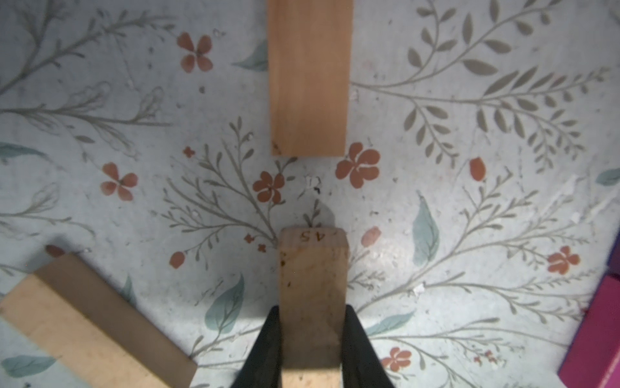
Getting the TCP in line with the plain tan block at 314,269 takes 0.1 inches to the right and 1.2 inches up.
